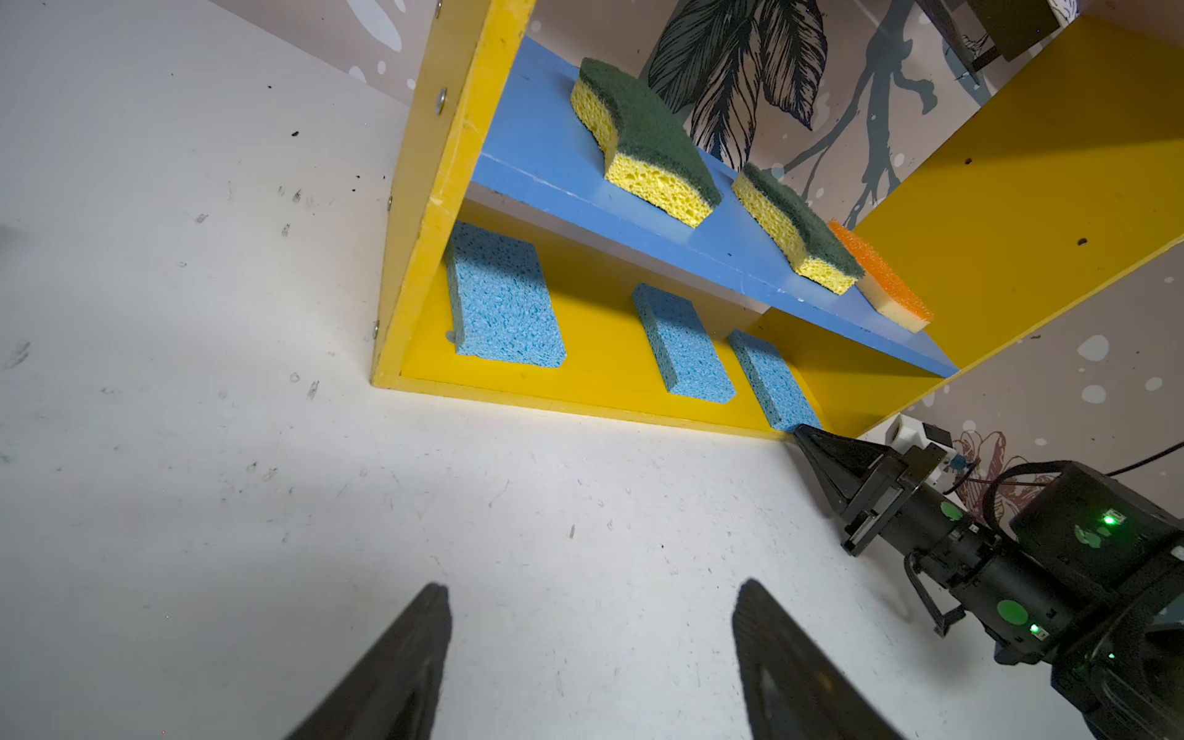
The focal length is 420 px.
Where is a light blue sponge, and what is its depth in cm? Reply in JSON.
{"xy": [503, 314], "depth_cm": 28.9}
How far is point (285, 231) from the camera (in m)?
0.267
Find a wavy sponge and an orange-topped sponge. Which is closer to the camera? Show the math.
Wavy sponge: at (655, 165), depth: about 20.4 cm
Orange-topped sponge: at (882, 286), depth: about 37.1 cm
Compare the depths: 20.4 < 37.1
Closer to the camera: wavy sponge
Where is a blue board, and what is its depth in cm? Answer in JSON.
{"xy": [540, 163], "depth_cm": 17.7}
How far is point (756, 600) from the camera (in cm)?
8.4
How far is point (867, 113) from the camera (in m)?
0.573
